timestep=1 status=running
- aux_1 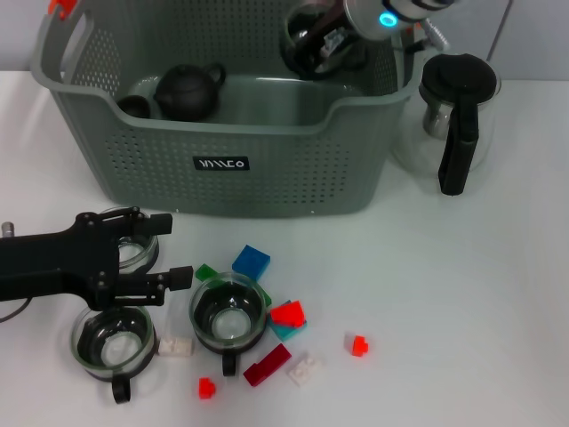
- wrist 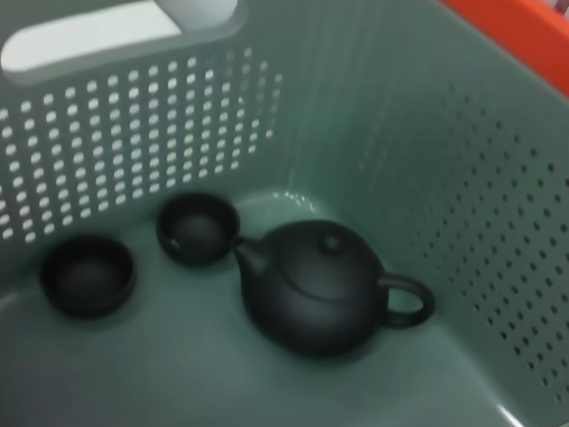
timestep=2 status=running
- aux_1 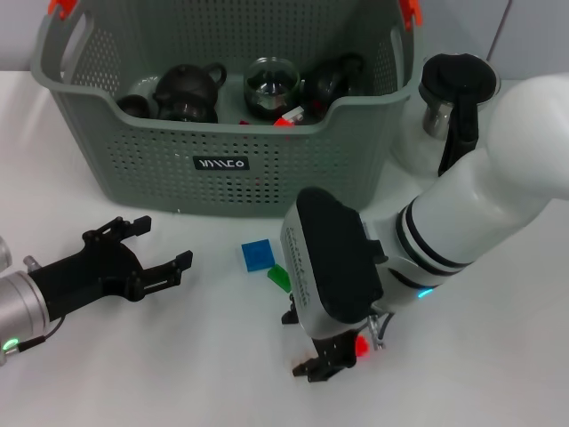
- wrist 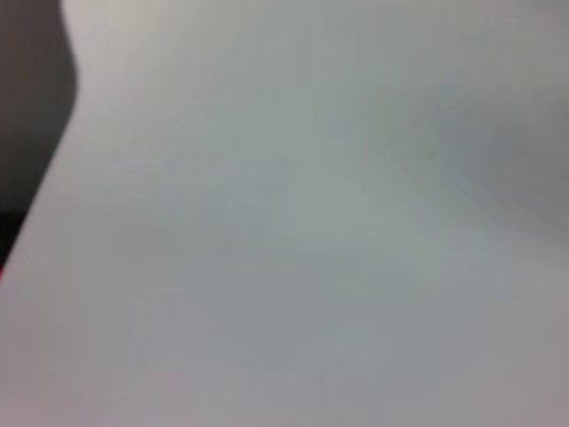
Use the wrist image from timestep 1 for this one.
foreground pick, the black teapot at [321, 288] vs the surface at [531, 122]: The surface at [531, 122]
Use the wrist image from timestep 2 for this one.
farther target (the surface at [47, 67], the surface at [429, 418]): The surface at [47, 67]
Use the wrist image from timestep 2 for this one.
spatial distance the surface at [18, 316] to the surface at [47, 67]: 50.8 centimetres
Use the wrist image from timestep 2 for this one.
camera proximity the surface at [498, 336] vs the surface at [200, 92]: The surface at [498, 336]
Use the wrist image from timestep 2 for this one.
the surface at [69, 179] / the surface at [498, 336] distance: 14.8 centimetres
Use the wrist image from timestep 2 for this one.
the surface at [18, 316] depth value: 21.0 centimetres
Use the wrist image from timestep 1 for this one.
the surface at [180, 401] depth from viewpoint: 33.9 centimetres
